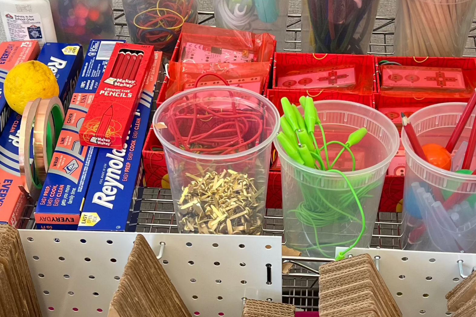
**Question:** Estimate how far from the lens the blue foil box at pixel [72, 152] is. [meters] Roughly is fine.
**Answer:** 1.07 meters

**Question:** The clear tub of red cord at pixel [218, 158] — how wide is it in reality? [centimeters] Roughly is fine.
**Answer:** 11 centimeters

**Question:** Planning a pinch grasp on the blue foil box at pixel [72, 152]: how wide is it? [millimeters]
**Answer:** 45 millimeters

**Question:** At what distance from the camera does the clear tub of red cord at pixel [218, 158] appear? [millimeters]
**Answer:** 962 millimeters

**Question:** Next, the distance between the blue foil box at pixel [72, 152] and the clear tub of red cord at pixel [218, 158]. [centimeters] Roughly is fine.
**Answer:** 20 centimeters

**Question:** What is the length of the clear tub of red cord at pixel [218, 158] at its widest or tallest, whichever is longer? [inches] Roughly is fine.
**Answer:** 6 inches

